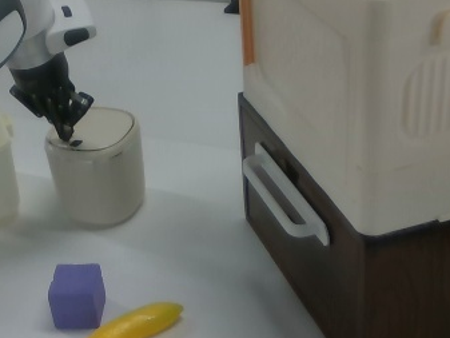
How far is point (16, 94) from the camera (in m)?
1.123
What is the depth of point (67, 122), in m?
1.116
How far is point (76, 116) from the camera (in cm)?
109.2
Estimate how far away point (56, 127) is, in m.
1.146
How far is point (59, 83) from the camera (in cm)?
104.8
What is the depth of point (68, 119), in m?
1.109
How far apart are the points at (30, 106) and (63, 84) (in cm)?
9.5
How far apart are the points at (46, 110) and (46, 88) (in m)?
0.075
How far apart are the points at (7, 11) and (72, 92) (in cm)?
21.0
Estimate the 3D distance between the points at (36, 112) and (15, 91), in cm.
4.3
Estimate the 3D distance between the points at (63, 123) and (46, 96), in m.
0.054
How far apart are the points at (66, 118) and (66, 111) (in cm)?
1.5
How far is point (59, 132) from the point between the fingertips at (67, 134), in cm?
2.0
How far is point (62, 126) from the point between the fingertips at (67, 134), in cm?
3.3
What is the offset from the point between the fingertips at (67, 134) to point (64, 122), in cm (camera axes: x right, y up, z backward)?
-0.1, 1.5, 4.2
